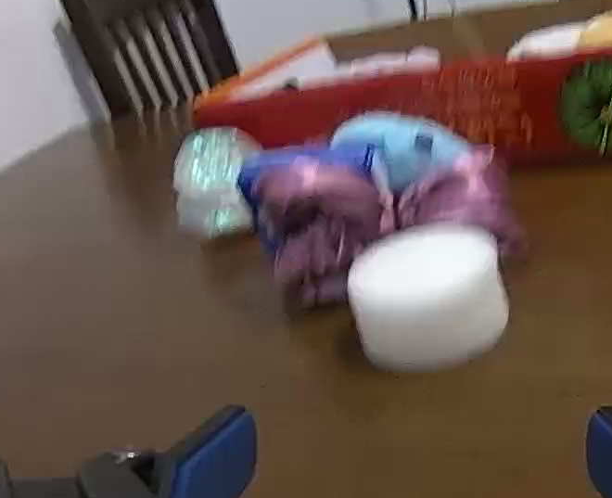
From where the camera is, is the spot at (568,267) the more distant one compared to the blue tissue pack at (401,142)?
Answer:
No.
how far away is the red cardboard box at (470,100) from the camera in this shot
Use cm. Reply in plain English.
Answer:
From the lens, the red cardboard box at (470,100) is about 39.4 centimetres away.
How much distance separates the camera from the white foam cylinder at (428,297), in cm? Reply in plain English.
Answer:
The white foam cylinder at (428,297) appears at a camera distance of 24.4 centimetres.
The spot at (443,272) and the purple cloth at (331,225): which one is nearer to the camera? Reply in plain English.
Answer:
Looking at the spot at (443,272) and the purple cloth at (331,225), what sits nearer the lens is the spot at (443,272).
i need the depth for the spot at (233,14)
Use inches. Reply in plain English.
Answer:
The camera is separated from the spot at (233,14) by 59.6 inches.
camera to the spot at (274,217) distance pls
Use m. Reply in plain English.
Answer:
Along the camera's viewing axis, the spot at (274,217) is 0.313 metres out.
